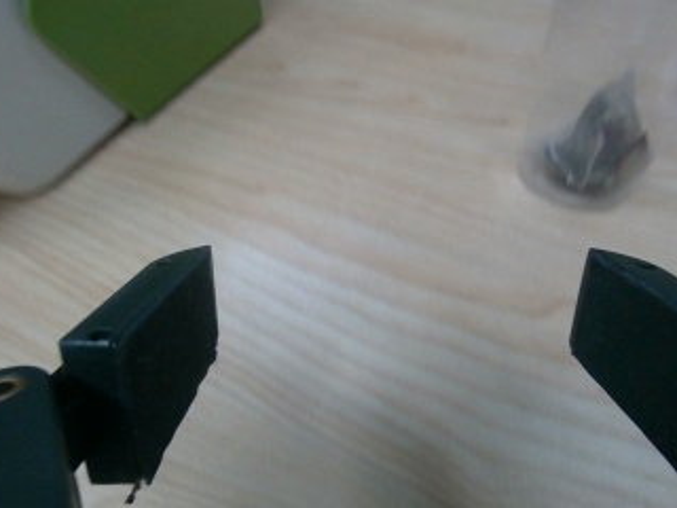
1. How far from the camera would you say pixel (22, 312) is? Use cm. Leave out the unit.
17.8
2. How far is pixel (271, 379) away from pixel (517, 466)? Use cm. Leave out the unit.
8.1
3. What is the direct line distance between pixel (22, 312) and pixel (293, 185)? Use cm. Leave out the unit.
11.9
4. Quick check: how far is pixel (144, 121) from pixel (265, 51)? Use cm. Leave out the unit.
9.0
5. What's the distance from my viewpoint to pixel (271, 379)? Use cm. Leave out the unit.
15.5
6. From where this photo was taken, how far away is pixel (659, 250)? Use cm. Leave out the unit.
17.9
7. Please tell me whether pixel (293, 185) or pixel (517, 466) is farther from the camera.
pixel (293, 185)
